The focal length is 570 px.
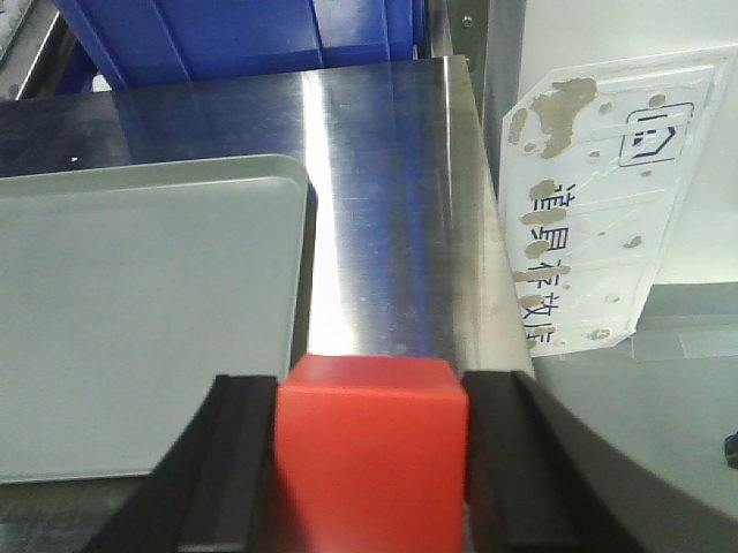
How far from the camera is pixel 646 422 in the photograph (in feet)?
3.56

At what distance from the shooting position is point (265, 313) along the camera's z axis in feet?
1.16

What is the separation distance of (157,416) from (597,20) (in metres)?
0.69

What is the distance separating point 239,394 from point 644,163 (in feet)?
2.97

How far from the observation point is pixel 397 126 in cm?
47.8

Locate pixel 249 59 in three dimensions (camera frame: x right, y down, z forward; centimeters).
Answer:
(-11.6, -19.4, 57.0)

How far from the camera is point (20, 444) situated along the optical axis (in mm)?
314

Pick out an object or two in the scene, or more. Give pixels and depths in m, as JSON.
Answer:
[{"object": "tray", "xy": [138, 312], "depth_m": 0.364}, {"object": "red block", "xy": [371, 445], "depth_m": 0.095}]

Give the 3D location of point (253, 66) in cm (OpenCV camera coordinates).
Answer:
(-11.4, -18.9, 57.5)

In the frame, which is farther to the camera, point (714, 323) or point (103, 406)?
point (714, 323)

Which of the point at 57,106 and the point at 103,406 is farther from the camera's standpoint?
the point at 57,106

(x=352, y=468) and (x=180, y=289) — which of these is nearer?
(x=352, y=468)

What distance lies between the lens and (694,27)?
73.4 cm

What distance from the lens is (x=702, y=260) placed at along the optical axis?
1073 mm

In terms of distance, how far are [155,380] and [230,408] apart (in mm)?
258

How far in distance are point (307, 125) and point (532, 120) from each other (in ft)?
1.40

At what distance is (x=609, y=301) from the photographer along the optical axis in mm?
1099

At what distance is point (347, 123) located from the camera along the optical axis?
0.49 meters
